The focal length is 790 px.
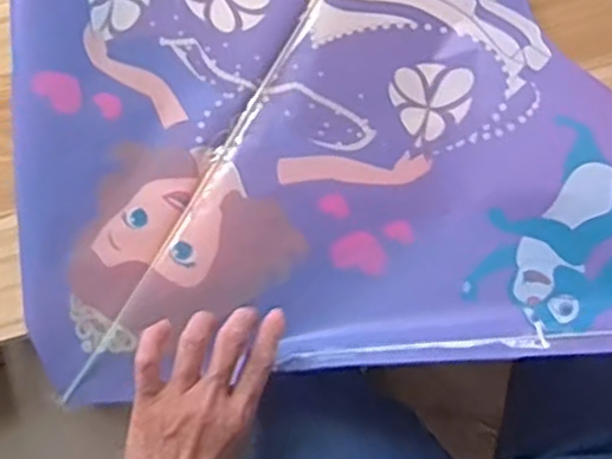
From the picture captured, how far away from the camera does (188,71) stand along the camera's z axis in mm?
615

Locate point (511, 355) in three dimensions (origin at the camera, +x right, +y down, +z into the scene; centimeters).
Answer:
(13.9, 8.3, 53.5)

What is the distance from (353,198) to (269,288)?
0.302 feet

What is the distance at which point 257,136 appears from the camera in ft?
1.978

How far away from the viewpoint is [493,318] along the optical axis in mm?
565

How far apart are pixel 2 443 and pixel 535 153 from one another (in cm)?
82.4

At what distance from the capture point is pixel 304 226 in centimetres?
59.5

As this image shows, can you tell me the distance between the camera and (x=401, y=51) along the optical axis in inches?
24.38

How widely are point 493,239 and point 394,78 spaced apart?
0.148 m

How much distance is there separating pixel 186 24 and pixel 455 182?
0.815 ft

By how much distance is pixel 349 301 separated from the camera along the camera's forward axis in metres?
0.589

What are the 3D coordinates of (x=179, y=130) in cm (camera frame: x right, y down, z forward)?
(-9.9, -7.9, 61.5)

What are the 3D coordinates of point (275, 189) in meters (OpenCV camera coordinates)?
(-0.023, -0.031, 0.595)

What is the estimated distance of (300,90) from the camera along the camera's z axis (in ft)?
1.991

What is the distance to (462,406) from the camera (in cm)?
108.7

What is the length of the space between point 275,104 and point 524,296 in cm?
23.5

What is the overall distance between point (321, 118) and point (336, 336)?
6.49 inches

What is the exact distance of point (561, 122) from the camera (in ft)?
1.880
